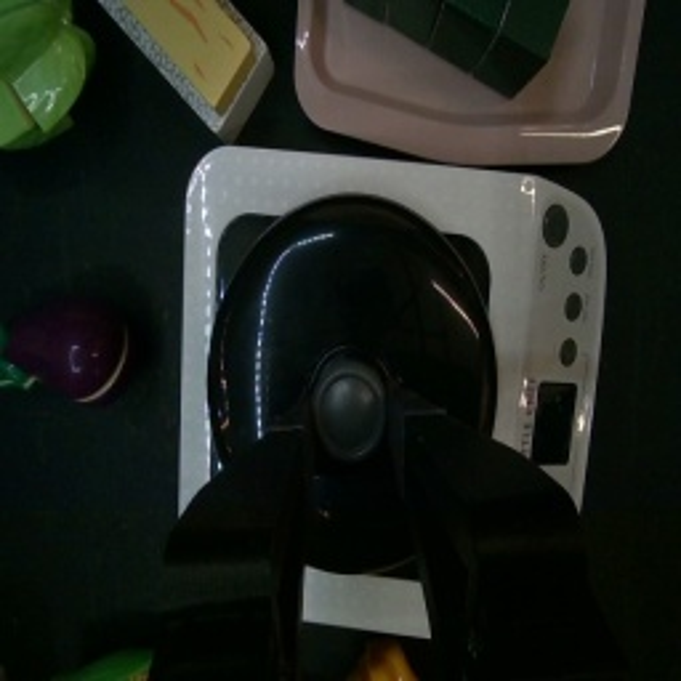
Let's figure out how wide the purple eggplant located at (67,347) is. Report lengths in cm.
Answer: 4.5 cm
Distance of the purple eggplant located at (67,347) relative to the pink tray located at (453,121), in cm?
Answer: 18.4 cm
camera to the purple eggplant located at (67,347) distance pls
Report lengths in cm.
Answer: 17.4 cm
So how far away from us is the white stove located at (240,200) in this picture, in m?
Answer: 0.170 m
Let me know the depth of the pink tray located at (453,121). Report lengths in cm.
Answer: 19.0 cm
